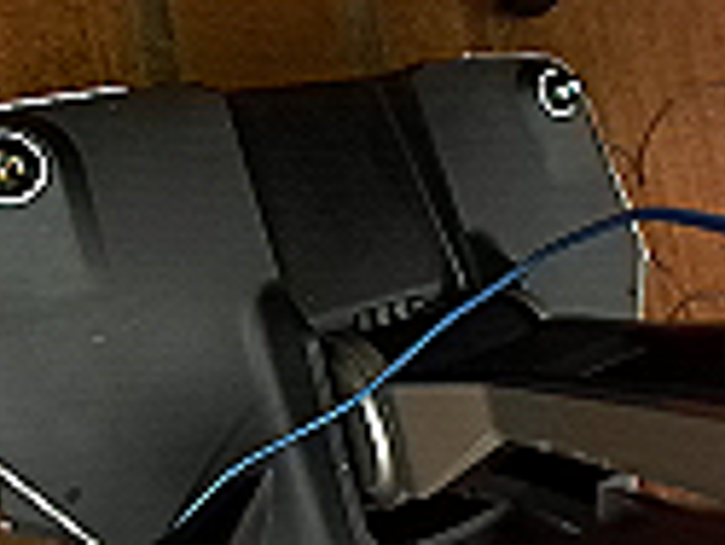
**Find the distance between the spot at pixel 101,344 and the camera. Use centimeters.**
The spot at pixel 101,344 sits about 37.8 centimeters away.

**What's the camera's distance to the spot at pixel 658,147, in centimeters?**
The depth is 111.2 centimeters.

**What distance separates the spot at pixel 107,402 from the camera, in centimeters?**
Estimated at 37.2 centimeters.

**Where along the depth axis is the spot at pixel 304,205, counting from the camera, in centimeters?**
It's about 48.8 centimeters away.

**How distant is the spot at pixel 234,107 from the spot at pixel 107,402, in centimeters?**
~28.6 centimeters

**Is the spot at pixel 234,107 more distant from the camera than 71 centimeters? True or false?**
false

